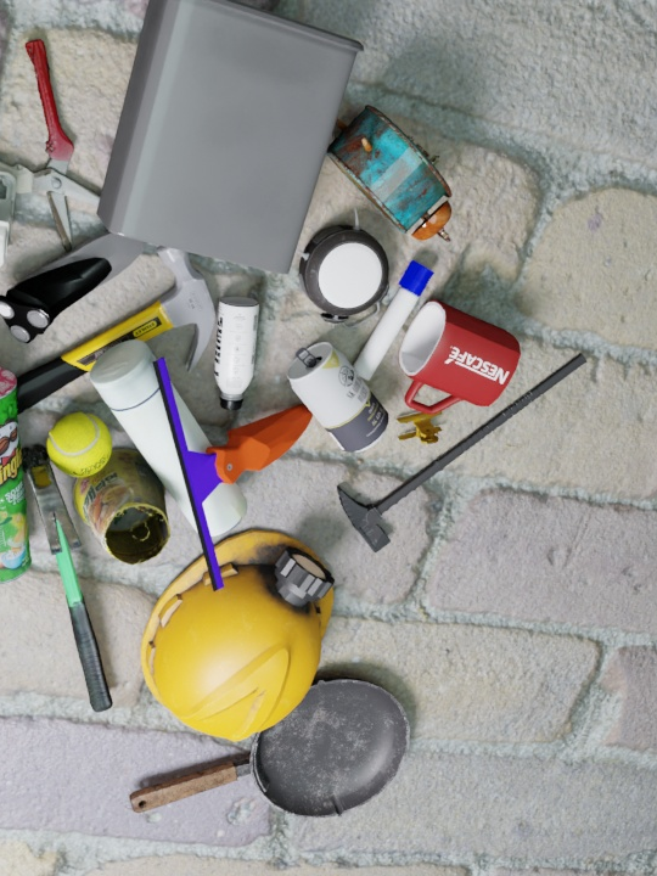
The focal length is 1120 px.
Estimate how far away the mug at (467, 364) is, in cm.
119.7
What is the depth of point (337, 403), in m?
1.15
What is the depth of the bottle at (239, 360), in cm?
115.4
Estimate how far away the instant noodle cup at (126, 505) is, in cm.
115.5
